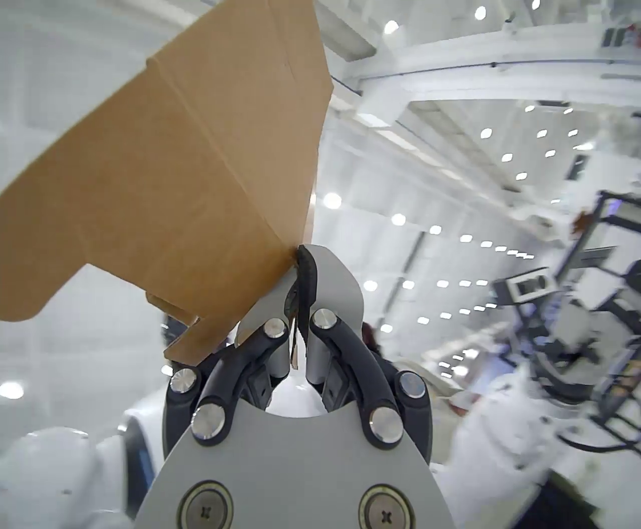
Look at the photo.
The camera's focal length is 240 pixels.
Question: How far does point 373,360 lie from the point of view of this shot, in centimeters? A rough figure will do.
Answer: 7 cm

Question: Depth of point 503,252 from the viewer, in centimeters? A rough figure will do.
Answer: 555 cm

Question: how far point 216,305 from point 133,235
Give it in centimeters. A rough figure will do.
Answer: 4 cm

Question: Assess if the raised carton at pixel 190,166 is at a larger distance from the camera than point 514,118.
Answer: no

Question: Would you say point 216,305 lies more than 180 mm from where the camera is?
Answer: no

